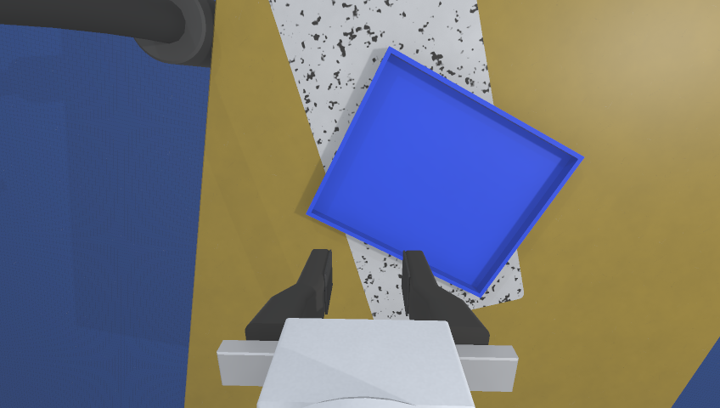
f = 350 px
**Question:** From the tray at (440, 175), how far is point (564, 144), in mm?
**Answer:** 163 millimetres

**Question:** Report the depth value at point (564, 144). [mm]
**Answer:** 453 millimetres

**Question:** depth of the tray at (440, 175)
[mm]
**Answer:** 467 millimetres

